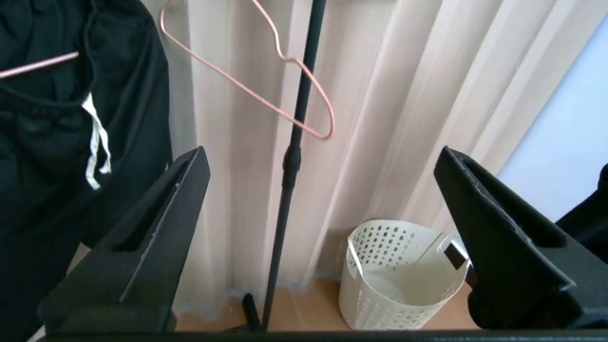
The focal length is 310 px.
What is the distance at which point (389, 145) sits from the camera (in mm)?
978

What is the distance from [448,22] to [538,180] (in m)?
0.759

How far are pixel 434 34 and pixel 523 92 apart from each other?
0.463 metres

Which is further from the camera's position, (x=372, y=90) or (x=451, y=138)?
(x=451, y=138)

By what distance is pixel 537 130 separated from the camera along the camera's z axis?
1.130 m

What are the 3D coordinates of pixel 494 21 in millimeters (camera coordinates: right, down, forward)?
(500, -388, 793)

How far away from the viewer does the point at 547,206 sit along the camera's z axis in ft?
3.702

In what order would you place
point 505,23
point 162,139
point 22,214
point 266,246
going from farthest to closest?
point 266,246
point 505,23
point 162,139
point 22,214

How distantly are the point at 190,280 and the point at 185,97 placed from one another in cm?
68.2

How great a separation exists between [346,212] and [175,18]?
83.5 cm

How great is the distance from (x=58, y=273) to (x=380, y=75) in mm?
800

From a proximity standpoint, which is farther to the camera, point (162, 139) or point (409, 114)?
point (409, 114)

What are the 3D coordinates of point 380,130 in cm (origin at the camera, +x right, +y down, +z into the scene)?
(24.0, -12.4, 93.2)

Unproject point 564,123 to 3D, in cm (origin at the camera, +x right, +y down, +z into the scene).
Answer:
(90.0, -16.3, 104.7)

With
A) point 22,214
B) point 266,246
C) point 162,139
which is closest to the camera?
point 22,214

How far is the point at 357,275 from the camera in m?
1.013

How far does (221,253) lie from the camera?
3.347 ft

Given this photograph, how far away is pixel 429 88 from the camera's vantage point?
2.904 ft

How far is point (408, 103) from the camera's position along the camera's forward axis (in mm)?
886

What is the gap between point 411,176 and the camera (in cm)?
111.4

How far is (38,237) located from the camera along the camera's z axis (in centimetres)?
44.9

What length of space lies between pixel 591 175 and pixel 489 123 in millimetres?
353

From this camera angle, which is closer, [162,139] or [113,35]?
[113,35]
